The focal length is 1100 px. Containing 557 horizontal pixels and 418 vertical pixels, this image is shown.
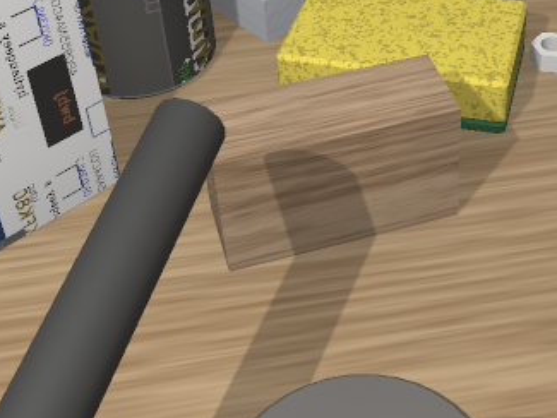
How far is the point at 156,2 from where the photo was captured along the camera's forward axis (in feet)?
1.614

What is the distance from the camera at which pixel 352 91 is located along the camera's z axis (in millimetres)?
430

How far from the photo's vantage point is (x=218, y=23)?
1.869 ft

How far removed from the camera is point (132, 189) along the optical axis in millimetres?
307

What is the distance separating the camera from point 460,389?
39.4 centimetres

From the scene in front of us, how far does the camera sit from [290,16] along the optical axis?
555 mm

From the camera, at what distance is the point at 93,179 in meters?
0.478

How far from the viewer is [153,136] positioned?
1.043 feet
